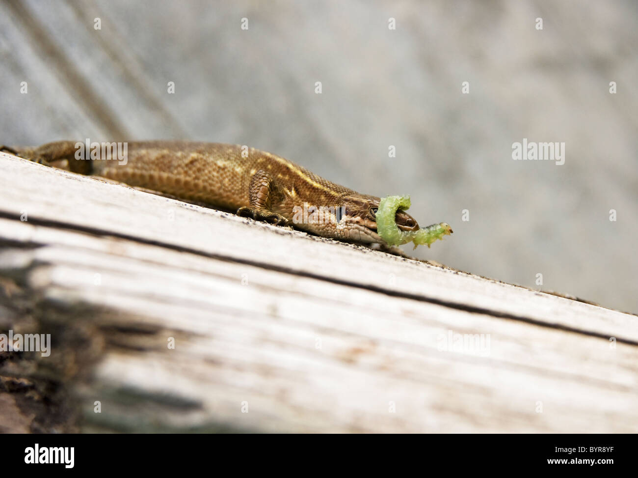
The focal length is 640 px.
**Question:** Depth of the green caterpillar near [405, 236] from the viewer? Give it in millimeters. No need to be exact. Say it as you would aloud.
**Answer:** eighty-two millimetres

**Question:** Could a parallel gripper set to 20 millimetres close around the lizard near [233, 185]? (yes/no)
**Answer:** yes

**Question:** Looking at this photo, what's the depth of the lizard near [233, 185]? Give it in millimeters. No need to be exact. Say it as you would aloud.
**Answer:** ninety-seven millimetres

